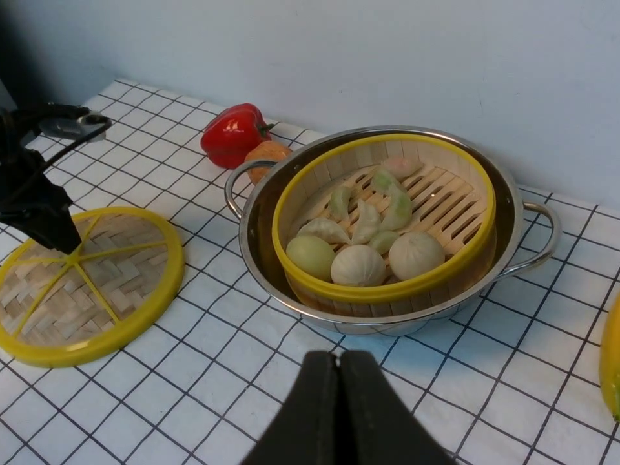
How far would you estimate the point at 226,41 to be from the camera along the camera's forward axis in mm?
808

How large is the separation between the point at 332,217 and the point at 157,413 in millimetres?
265

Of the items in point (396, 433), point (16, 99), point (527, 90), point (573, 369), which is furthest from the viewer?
point (16, 99)

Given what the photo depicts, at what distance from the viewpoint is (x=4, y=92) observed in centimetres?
112.2

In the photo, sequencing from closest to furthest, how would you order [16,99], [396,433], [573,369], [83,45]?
[396,433] → [573,369] → [83,45] → [16,99]

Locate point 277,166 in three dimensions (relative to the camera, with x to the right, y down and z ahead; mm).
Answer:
(-37, -74, 659)

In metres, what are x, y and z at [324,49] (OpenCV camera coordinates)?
(0.018, -0.222, 0.716)

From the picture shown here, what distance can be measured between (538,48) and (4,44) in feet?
3.459

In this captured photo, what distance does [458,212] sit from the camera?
1.966ft

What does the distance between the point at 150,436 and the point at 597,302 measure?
431mm

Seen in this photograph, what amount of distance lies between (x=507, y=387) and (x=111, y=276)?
42.9 cm

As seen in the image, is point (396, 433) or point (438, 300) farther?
point (438, 300)

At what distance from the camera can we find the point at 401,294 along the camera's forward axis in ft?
1.623

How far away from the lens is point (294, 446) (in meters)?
0.080

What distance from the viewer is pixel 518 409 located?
0.488 metres

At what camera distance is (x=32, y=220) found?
57.2cm

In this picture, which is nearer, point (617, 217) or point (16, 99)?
point (617, 217)

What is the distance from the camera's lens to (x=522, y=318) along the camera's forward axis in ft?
1.802

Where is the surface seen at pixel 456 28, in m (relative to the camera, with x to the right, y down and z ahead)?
(0.148, -0.206, 0.595)

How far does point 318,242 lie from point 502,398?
0.718ft

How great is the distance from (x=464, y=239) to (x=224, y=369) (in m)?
0.262

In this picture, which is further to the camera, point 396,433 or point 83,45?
point 83,45

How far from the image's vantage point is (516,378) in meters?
0.507
